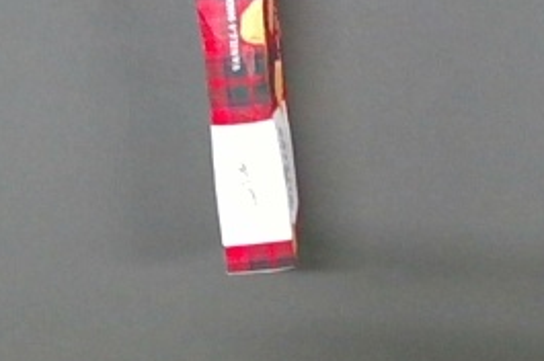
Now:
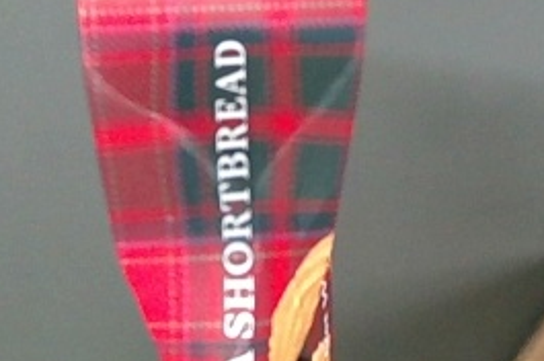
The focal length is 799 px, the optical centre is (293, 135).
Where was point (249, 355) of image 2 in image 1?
moved
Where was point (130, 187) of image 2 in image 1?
moved
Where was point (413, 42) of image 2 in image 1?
out of view
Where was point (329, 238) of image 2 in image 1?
moved
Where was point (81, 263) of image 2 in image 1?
[362, 338]
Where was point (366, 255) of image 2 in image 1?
out of view
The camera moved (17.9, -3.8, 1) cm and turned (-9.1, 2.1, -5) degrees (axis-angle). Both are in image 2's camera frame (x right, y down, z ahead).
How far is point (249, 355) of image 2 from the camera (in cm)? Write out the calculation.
In image 1: it moved, so can't triangulate
Depth ≈ 11.3 cm
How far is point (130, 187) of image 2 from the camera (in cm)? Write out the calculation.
In image 1: it moved, so can't triangulate
Depth ≈ 11.0 cm
